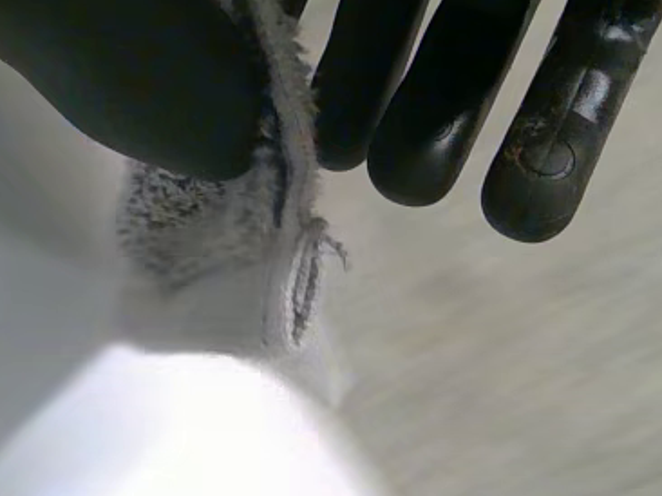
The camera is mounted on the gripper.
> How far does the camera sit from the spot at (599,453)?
approx. 61.1cm
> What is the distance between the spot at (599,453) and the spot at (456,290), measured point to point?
approx. 18.2cm
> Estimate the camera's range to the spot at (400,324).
approx. 62.9cm
